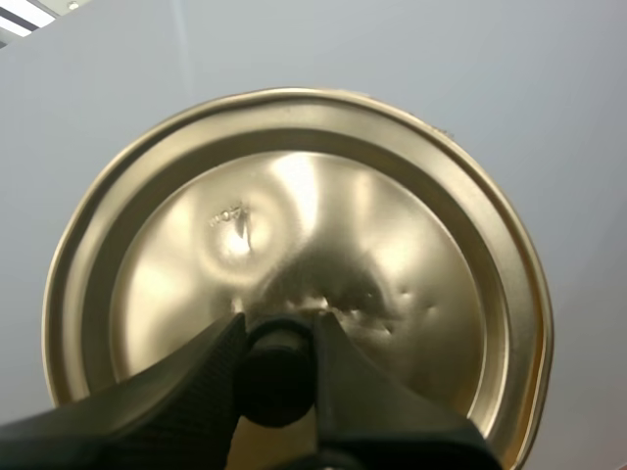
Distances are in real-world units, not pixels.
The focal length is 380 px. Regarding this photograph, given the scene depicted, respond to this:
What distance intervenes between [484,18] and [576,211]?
23.7 cm

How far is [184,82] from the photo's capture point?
44.1 centimetres

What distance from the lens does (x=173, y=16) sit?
43.5 cm

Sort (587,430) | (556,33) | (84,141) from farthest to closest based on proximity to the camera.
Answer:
(587,430) > (84,141) > (556,33)

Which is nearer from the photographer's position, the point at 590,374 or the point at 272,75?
the point at 272,75

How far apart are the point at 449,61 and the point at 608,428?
1.738ft

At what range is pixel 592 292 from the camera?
452 millimetres

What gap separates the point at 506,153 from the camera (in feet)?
1.37

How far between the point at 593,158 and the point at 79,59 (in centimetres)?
59.8

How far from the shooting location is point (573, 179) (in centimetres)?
41.6

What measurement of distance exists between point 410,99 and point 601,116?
20.5 centimetres

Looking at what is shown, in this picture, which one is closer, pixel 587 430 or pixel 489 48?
pixel 489 48

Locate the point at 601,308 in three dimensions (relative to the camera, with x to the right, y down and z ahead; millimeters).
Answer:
(342, 92, 460)

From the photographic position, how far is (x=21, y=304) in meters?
0.48

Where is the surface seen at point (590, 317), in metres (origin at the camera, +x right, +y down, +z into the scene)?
(0.330, 0.103, 0.461)

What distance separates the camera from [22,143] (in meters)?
0.46

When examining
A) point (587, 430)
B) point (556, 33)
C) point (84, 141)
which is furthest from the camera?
point (587, 430)

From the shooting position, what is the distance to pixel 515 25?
40.9 centimetres

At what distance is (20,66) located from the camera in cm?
45.1

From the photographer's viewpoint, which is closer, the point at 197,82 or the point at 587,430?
the point at 197,82

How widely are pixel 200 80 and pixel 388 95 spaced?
0.22m

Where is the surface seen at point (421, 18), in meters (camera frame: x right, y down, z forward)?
(0.112, -0.238, 0.416)

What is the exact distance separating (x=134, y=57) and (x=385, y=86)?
293 millimetres
